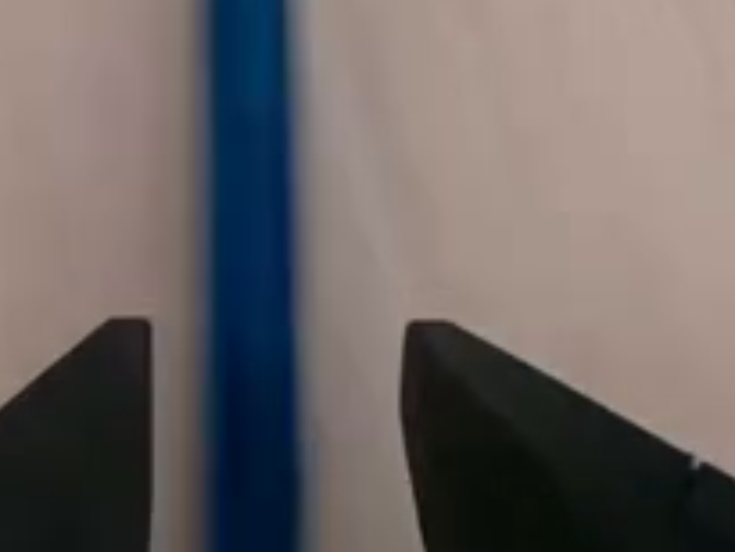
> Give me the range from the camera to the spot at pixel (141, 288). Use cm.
approx. 12.7 centimetres
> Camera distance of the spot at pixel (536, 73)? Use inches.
approx. 5.9 inches
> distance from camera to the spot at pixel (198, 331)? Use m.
approx. 0.129 metres
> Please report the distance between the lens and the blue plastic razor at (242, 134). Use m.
approx. 0.126 metres
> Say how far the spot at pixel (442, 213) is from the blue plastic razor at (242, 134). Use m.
approx. 0.029 metres
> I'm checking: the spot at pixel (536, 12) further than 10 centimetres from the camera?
yes
